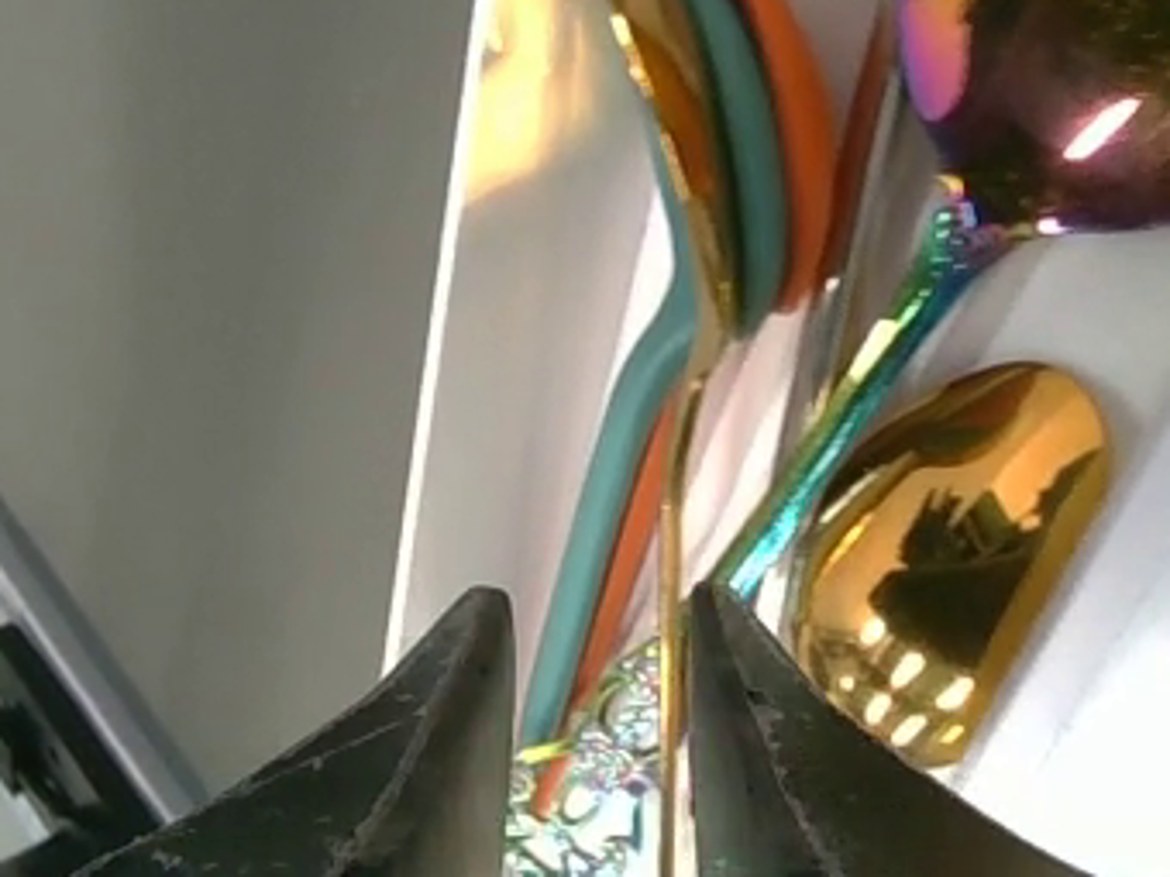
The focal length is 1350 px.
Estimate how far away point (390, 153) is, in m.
0.221
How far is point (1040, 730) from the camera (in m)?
0.165
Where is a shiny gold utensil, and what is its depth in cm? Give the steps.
Pixel: (951, 527)
Endpoints: (831, 482), (1046, 598)
Apparent span = √((1046 - 831)² + (598 - 482)²) = 244 px
Actual span ≈ 2.9 cm
Distance = focal length × actual span / apparent span = 1350 × 2.9 / 244 = 16.0 cm
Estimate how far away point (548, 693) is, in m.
0.212
